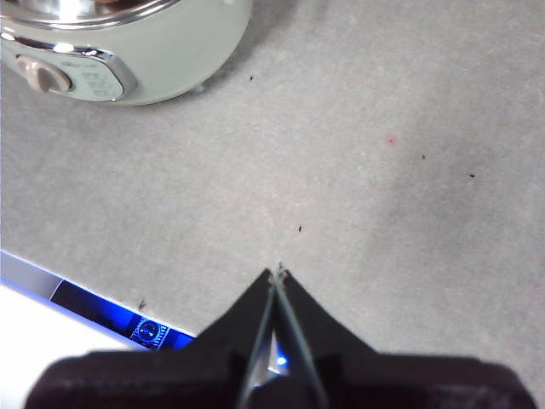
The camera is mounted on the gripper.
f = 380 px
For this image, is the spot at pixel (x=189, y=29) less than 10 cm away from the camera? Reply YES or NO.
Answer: NO
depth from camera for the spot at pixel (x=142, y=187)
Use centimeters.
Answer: 37.7 cm
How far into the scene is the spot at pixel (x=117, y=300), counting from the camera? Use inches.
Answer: 14.0 in
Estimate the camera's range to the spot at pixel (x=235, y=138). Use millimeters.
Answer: 393 mm
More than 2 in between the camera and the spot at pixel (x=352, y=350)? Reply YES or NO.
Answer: YES
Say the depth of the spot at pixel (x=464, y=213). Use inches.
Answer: 15.4 in
